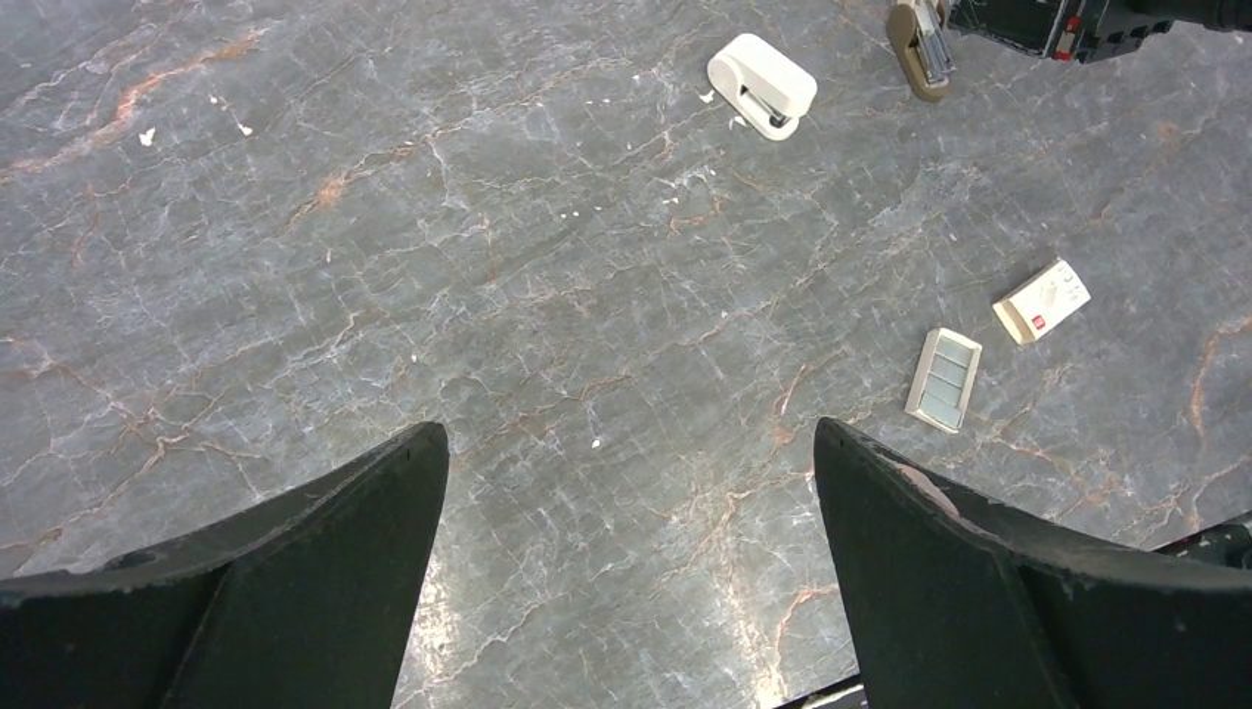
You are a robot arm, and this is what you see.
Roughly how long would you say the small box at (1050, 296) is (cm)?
approx. 5.7 centimeters
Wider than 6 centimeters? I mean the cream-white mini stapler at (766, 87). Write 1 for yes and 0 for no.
0
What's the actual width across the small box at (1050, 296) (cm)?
approx. 3.2 centimeters
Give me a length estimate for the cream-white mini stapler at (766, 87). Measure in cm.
approx. 6.0 centimeters
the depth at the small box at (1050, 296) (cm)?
approx. 39.8 centimeters
